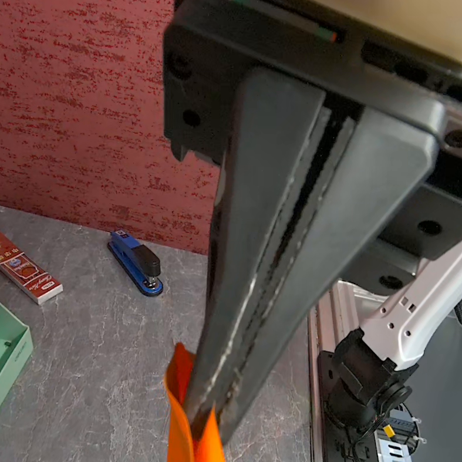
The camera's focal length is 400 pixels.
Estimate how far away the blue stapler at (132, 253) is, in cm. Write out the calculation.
True span: about 14.9 cm
Endpoints: (115, 230), (162, 292)
Span in the image = sqrt((162 - 115)^2 + (292 - 230)^2) = 78 px
Distance from the camera = focal length * true span / span in the image = 400 * 14.9 / 78 = 76.4 cm
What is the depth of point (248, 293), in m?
0.093
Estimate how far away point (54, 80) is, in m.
0.670
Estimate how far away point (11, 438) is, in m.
0.493
